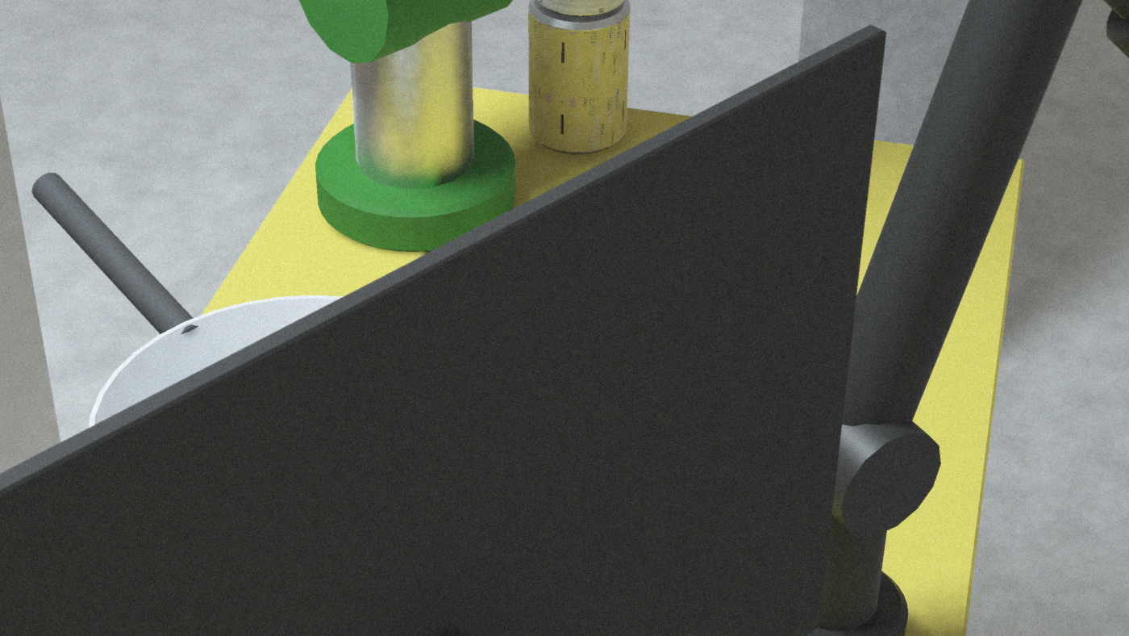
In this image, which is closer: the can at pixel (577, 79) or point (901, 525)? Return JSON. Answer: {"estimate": "point (901, 525)"}
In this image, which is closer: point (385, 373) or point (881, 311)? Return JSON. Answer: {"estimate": "point (385, 373)"}
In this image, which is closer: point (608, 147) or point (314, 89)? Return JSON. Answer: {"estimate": "point (608, 147)"}
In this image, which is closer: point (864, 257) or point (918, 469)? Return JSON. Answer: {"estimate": "point (918, 469)"}
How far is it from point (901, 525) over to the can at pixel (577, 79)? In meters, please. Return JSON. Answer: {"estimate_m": 0.45}
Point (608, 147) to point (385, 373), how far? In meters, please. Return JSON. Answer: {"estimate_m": 0.90}
